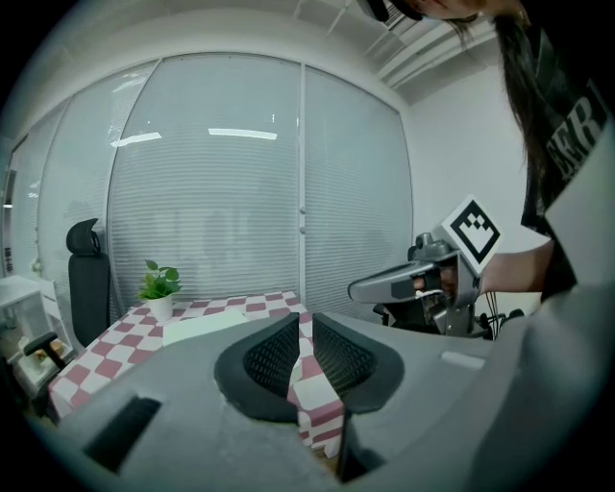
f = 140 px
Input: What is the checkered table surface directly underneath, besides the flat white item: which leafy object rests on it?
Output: A potted green plant
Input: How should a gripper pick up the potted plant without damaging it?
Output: Grip it gently by the pot rather than by the leaves, and keep it upright.
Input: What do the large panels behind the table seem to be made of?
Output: They seem to be made of glass, with closed blinds showing through.
Input: What's the camera-distance offset of the spot at pixel (276, 135) beyond the pale slab at (204, 327)? In m, please. No need to be exact. Format: JSON
Output: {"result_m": 0.35}
